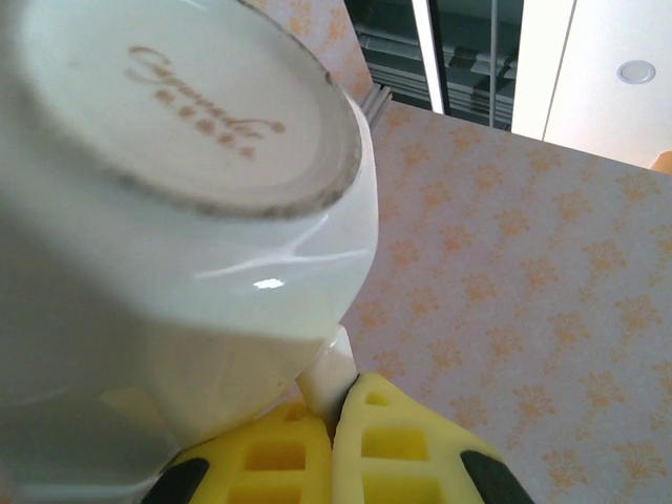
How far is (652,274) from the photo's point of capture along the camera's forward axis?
608 millimetres

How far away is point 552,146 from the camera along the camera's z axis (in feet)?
2.323

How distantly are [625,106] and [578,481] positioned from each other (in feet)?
6.422

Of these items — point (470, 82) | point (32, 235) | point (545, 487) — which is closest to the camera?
point (32, 235)

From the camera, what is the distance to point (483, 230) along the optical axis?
2.325ft

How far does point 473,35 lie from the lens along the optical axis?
2433mm

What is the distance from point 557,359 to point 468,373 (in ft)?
0.429

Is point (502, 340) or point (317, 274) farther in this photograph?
point (502, 340)

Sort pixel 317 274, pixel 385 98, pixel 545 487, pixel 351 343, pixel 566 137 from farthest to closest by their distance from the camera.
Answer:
pixel 566 137
pixel 385 98
pixel 351 343
pixel 545 487
pixel 317 274

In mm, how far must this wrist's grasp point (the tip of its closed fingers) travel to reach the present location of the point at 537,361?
632

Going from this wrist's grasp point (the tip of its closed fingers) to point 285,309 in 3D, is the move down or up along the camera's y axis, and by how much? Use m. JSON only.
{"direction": "up", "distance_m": 0.025}

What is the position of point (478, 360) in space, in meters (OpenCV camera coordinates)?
(0.234, 0.171, 0.655)

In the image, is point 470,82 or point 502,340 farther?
point 470,82

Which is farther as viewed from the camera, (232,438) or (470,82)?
(470,82)

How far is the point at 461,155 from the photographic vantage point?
29.89 inches

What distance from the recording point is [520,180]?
2.333ft

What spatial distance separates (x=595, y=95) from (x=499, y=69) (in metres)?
0.711

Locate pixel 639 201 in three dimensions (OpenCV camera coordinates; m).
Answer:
(0.484, -0.081, 0.640)

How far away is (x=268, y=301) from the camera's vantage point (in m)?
0.067

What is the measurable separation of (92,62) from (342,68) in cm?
72.3

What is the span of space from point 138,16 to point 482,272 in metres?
0.685

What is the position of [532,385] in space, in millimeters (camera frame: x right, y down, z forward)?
(305, 201, 620)

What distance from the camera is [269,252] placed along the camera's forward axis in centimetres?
6.6

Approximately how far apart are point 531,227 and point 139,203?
2.373ft

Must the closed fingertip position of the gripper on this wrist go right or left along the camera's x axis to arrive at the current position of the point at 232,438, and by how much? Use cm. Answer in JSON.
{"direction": "left", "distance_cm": 1.8}

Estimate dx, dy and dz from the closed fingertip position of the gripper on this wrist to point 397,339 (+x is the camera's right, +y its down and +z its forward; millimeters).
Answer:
(112, 113, 612)

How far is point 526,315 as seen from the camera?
649 mm
